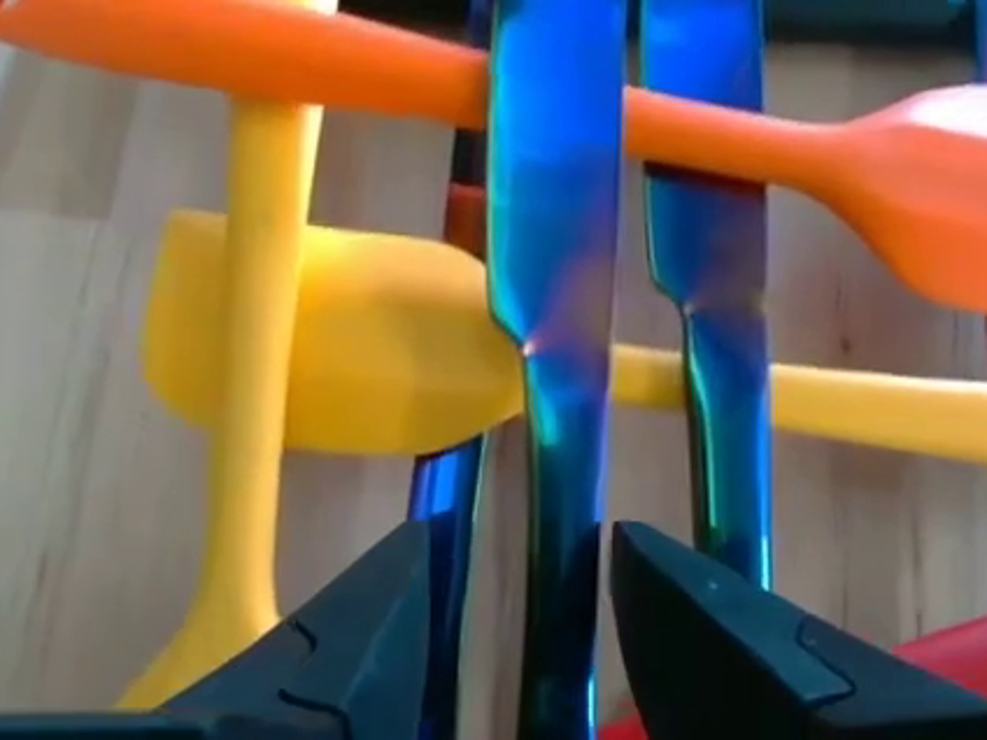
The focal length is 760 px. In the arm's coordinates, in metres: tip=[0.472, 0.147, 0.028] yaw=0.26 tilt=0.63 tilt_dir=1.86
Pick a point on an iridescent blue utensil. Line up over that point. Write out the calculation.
Iridescent blue utensil: pixel (550, 350)
Where the gripper would land: (530, 545)
Offset right in the picture ≈ 0.002 m
Offset up in the picture ≈ 0.027 m
Picture right, in the arm's axes = (cos(yaw), sin(yaw)) = (cos(0.26), sin(0.26)) = (0.966, 0.257)
Picture up, in the arm's axes = (-sin(yaw), cos(yaw)) = (-0.257, 0.966)
Move = offset right × picture right + offset up × picture up = 0.002 × (0.966, 0.257) + 0.027 × (-0.257, 0.966) = (-0.005, 0.027) m
New position = tip + move = (0.472, 0.147) + (-0.005, 0.027) = (0.467, 0.174) m
Length of the move = √((-0.005)² + 0.027²) = 0.027 m
Lined up before moving (within 0.02 m)? 0.027 ≥ 0.02, so no
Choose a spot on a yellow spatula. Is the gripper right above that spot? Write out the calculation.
Yellow spatula: pixel (329, 326)
Where the gripper would land: (530, 545)
Offset right in the picture ≈ -0.031 m
Offset up in the picture ≈ 0.035 m
Picture right, in the arm's axes = (cos(yaw), sin(yaw)) = (cos(0.26), sin(0.26)) = (0.966, 0.257)
Picture up, in the arm's axes = (-sin(yaw), cos(yaw)) = (-0.257, 0.966)
Move = offset right × picture right + offset up × picture up = -0.031 × (0.966, 0.257) + 0.035 × (-0.257, 0.966) = (-0.039, 0.026) m
New position = tip + move = (0.472, 0.147) + (-0.039, 0.026) = (0.433, 0.173) m
Length of the move = √((-0.039)² + 0.026²) = 0.047 m
Lined up (within 0.02 m)? 0.047 ≥ 0.02, so no
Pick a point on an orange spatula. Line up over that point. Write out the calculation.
Orange spatula: pixel (960, 189)
Where the gripper would land: (530, 545)
Offset right in the picture ≈ 0.069 m
Offset up in the picture ≈ 0.055 m
Picture right, in the arm's axes = (cos(yaw), sin(yaw)) = (cos(0.26), sin(0.26)) = (0.966, 0.257)
Picture up, in the arm's axes = (-sin(yaw), cos(yaw)) = (-0.257, 0.966)
Move = offset right × picture right + offset up × picture up = 0.069 × (0.966, 0.257) + 0.055 × (-0.257, 0.966) = (0.053, 0.071) m
New position = tip + move = (0.472, 0.147) + (0.053, 0.071) = (0.525, 0.218) m
Length of the move = √(0.053² + 0.071²) = 0.089 m
Lined up before moving (within 0.02 m)? 0.089 ≥ 0.02, so no
